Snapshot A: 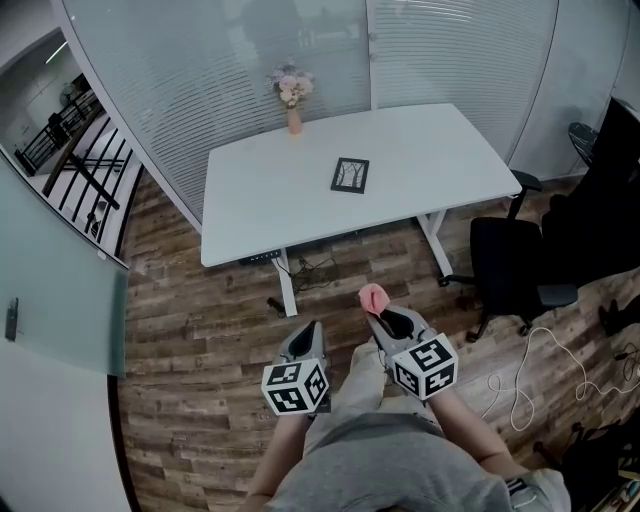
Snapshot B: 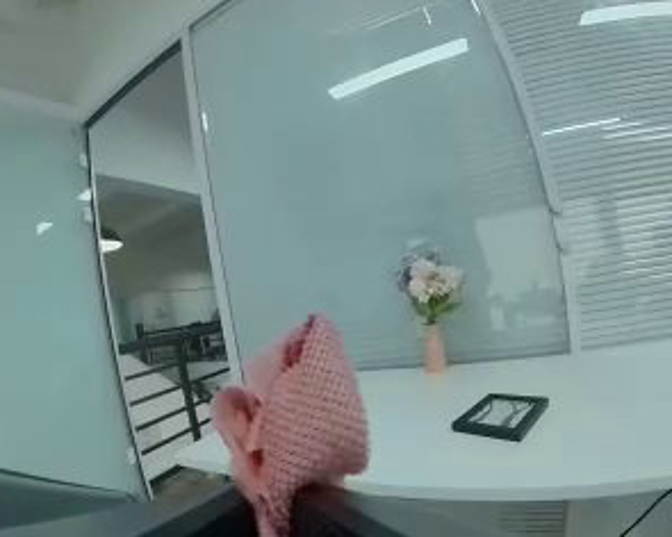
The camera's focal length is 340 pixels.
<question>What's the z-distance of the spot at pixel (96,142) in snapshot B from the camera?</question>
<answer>68.7 inches.</answer>
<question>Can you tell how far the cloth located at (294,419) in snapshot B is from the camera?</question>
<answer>3.8 inches.</answer>
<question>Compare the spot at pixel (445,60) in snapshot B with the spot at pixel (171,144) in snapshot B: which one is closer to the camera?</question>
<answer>The spot at pixel (445,60) in snapshot B.</answer>
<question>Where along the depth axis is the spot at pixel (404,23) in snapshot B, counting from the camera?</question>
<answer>39.3 inches.</answer>
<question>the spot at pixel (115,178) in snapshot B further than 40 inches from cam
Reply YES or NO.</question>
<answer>YES.</answer>
